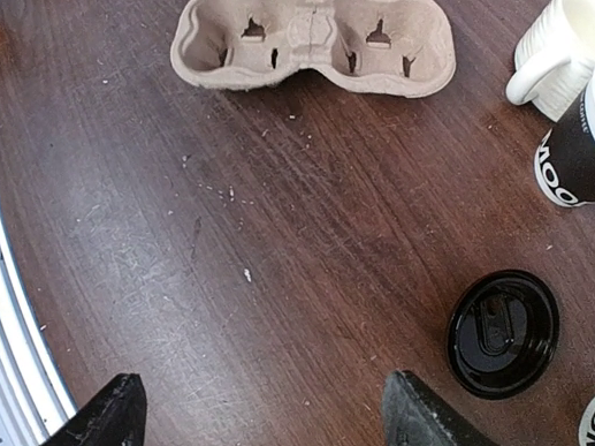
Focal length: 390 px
Right now, the lid at (503, 326) is 22.0 cm from the gripper tips.
